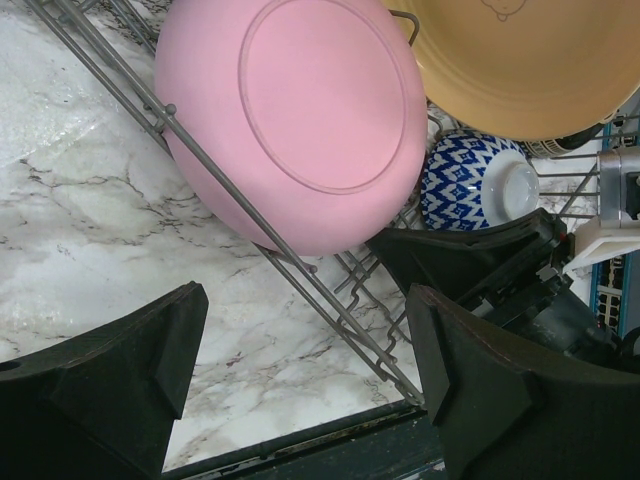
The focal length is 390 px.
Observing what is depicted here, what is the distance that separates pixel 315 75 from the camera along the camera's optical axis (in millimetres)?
234

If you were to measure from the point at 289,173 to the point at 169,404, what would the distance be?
14.4 cm

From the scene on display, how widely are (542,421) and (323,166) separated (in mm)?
196

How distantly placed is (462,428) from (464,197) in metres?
0.25

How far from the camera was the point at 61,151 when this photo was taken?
22.8 cm

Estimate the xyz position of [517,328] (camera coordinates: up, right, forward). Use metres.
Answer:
(-0.050, 0.117, 0.234)

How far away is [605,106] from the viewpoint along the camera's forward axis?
0.22 metres

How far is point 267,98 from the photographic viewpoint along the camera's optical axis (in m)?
0.22

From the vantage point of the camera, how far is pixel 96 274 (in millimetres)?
246

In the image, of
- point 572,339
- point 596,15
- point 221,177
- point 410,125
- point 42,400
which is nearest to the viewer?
point 42,400

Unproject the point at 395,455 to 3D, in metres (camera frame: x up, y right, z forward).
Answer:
(-0.214, 0.073, 0.394)

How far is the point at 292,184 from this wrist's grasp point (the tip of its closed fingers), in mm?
96

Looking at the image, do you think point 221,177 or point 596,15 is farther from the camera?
point 596,15

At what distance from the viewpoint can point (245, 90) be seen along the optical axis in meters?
0.21

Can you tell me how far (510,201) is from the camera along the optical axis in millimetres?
318

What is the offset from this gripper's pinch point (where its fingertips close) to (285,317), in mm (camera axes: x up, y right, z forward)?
(-39, -24, 164)

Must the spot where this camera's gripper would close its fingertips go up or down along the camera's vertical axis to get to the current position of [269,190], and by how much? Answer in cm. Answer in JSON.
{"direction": "up", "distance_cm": 5.0}

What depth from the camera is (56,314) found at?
0.24 metres

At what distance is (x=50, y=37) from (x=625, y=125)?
0.57 metres

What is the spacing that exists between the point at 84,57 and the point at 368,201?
190 millimetres

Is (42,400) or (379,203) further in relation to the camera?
(379,203)

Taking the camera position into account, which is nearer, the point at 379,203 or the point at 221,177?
the point at 221,177

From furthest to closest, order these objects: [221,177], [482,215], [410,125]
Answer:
[482,215] > [410,125] > [221,177]

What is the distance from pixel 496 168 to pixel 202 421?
0.30 m

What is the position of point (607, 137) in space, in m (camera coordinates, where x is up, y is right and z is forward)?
(0.127, 0.338, 0.460)

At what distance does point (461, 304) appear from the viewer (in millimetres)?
254

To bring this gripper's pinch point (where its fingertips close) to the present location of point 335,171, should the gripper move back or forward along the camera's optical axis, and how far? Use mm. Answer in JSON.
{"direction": "forward", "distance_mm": 94}
